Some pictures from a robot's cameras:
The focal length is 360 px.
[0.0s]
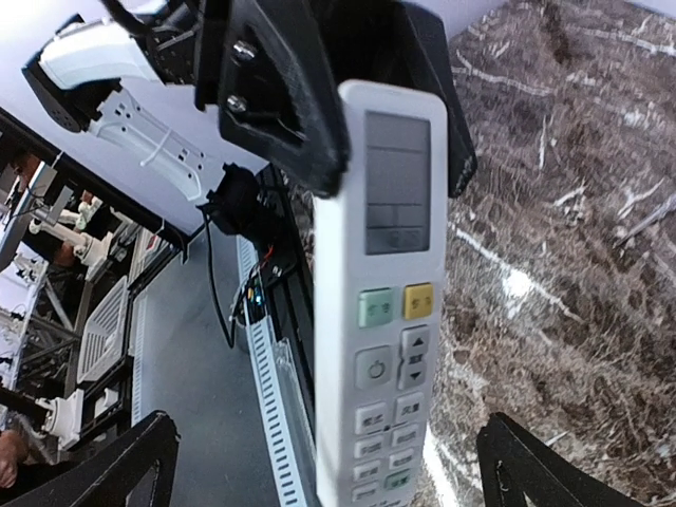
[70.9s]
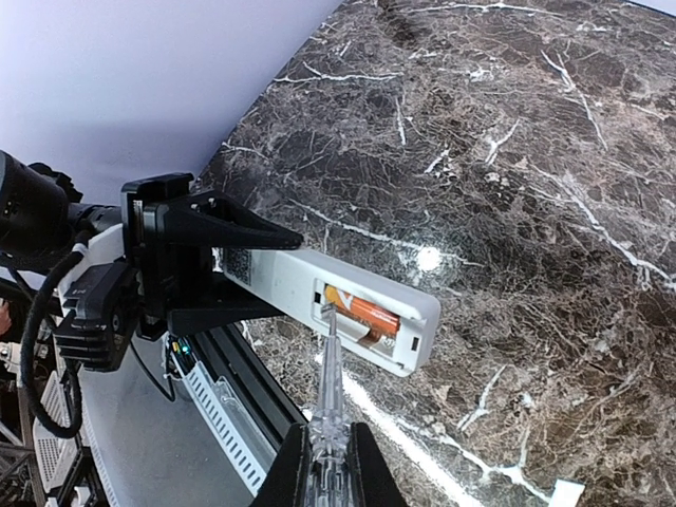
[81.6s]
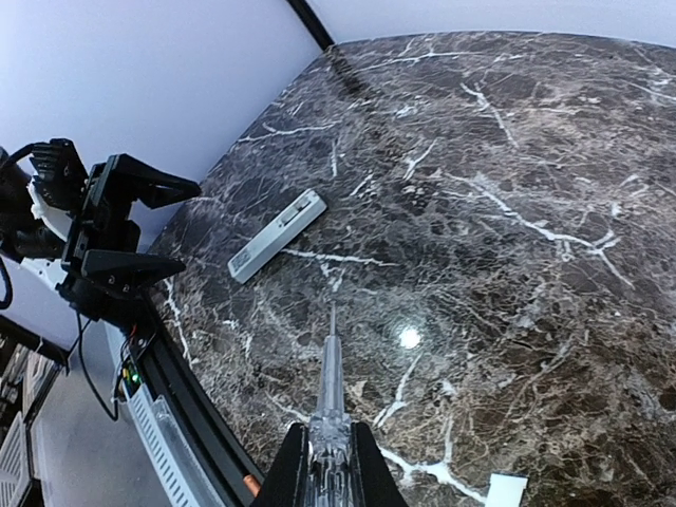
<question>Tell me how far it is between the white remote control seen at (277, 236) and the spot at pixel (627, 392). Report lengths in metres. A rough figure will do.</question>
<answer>0.40 m</answer>
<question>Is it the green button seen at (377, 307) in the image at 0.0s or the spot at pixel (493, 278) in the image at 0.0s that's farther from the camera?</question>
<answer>The spot at pixel (493, 278) in the image at 0.0s</answer>
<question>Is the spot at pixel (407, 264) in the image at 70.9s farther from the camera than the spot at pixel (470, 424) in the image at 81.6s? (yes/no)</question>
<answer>Yes</answer>
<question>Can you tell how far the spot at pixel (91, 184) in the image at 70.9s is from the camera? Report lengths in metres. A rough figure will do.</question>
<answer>0.56 m</answer>
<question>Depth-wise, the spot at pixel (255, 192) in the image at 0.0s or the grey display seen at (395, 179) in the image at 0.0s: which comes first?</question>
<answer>The grey display seen at (395, 179) in the image at 0.0s</answer>
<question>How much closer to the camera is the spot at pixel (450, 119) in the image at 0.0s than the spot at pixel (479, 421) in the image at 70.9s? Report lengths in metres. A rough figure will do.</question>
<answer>0.18 m</answer>
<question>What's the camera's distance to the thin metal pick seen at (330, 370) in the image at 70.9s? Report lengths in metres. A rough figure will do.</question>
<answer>0.11 m</answer>
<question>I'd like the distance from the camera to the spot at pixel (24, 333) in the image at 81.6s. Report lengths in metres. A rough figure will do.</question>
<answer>0.59 m</answer>
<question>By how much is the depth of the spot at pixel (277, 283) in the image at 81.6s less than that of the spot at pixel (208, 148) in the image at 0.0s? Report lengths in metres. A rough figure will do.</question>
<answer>0.25 m</answer>
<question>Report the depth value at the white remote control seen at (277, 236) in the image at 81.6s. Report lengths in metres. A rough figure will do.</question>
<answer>0.45 m</answer>
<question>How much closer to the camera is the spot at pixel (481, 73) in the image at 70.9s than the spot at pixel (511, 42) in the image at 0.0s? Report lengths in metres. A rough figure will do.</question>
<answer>0.08 m</answer>
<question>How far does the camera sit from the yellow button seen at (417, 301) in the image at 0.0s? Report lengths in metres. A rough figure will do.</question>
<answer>0.10 m</answer>
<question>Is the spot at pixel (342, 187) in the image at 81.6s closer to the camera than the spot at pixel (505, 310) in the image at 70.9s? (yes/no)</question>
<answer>No</answer>
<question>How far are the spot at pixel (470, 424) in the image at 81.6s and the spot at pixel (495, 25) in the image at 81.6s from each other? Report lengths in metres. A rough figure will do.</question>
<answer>0.62 m</answer>
